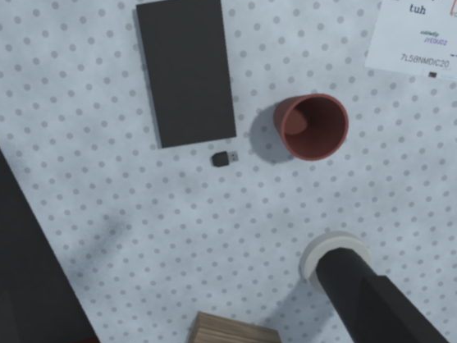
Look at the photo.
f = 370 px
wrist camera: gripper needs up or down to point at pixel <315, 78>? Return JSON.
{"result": "up"}
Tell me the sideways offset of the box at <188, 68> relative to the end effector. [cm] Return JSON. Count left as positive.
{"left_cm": -0.7}
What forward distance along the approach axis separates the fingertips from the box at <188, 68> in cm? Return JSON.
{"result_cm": 33.7}
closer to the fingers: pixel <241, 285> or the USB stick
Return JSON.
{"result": "USB stick"}
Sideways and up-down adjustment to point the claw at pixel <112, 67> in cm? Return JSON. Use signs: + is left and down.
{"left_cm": 7.8, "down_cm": -5.3}
